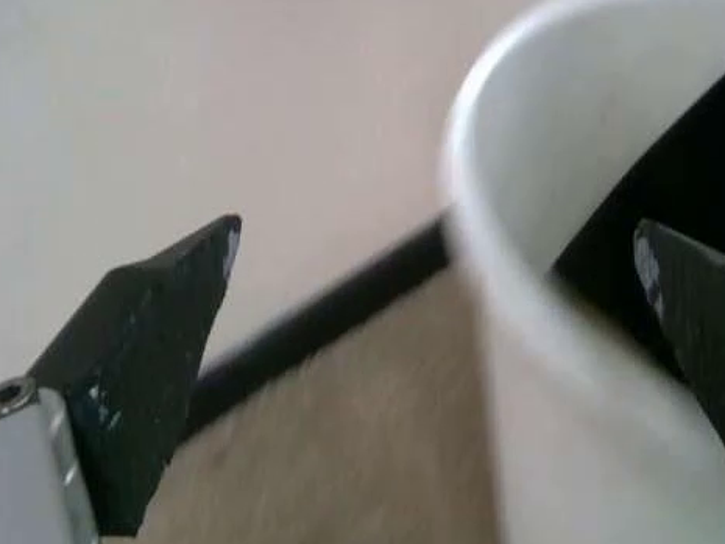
What depth would a depth sensor at the camera report for pixel (267, 220)? Report lengths in meters. Answer in JSON.
Answer:
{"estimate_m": 0.441}
Quick one: depth of pixel (661, 150)? Report lengths in meters. Answer in JSON.
Answer:
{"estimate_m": 0.311}
how far away is pixel (77, 276) from the camera in this shot
Report lengths in meters. Answer in JSON.
Answer:
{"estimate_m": 0.388}
Now find how far pixel (189, 543) is from pixel (267, 220). Report lengths in meters. Answer in JSON.
Answer:
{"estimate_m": 0.215}
Pixel (413, 465) or pixel (80, 5): which one is nearer the camera? Answer in JSON.
Answer:
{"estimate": "pixel (80, 5)"}
Which is the closer of the two, pixel (187, 270) or pixel (189, 543)? Answer in JSON.
Answer:
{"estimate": "pixel (187, 270)"}
